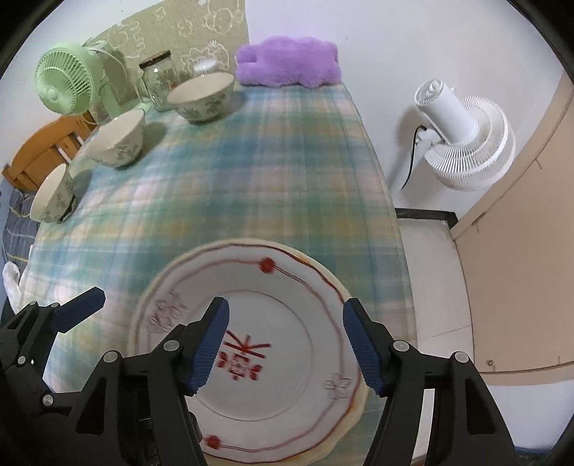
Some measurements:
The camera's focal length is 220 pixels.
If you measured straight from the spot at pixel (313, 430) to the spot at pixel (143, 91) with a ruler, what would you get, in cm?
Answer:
61.1
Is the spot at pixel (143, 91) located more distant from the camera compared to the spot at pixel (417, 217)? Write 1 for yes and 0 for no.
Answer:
0
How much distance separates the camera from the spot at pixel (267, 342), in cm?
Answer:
16.5
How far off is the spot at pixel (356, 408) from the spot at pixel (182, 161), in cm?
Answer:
36.2
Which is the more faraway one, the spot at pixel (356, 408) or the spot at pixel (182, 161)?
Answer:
spot at pixel (182, 161)
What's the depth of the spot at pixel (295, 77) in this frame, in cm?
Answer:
36.2
